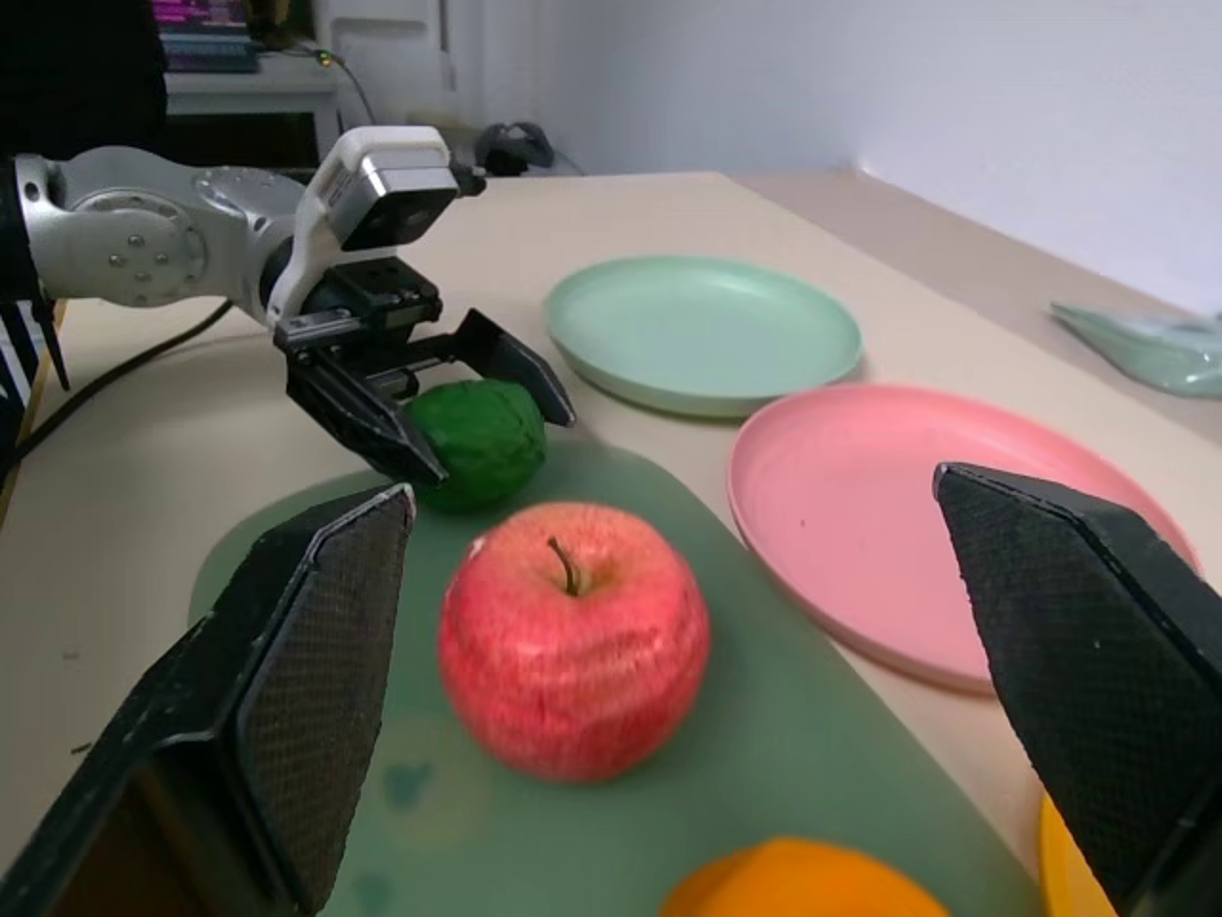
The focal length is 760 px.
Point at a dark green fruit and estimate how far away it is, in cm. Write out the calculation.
Position in the image: (482, 425)
Opposite edges: (470, 380), (487, 505)
Size in pixels = √((487 − 470)² + (505 − 380)²) = 126 px
Actual size ≈ 5.1 cm
Depth = focal length × actual size ÷ size in pixels = 760 × 5.1 ÷ 126 = 30.8 cm
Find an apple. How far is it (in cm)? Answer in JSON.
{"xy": [575, 616], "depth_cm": 19.7}
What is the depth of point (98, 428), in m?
0.356
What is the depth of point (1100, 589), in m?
0.069
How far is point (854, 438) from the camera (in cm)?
39.2
